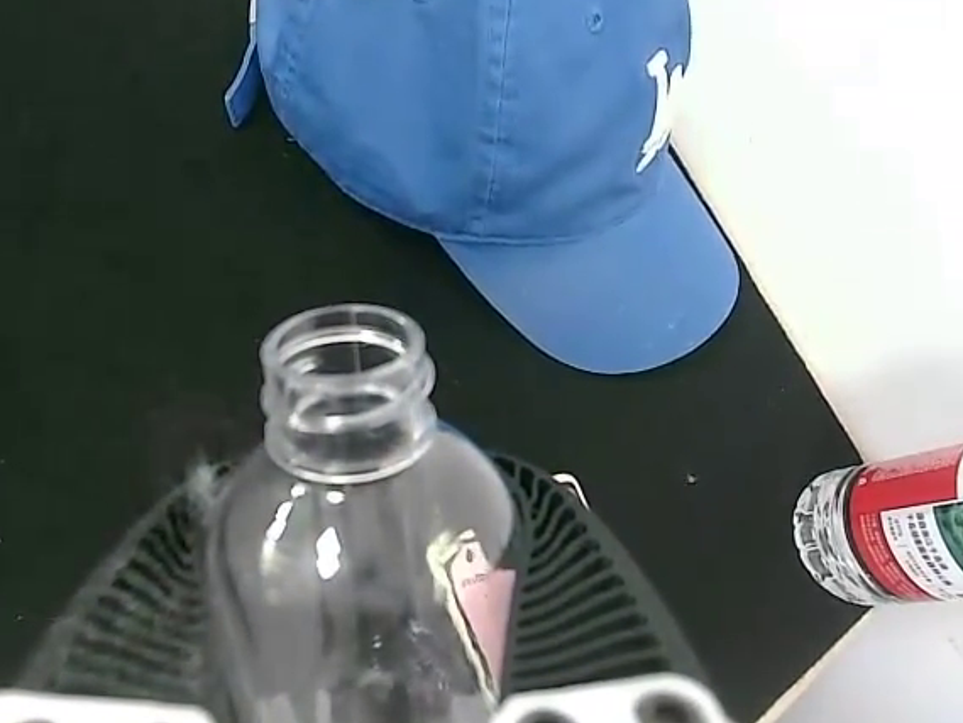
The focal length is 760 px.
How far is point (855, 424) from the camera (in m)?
0.38
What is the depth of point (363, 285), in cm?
31.3
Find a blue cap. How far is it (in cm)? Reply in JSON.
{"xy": [493, 127], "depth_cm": 27.6}
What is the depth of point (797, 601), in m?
0.34
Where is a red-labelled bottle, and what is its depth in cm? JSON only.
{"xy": [882, 527], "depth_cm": 30.6}
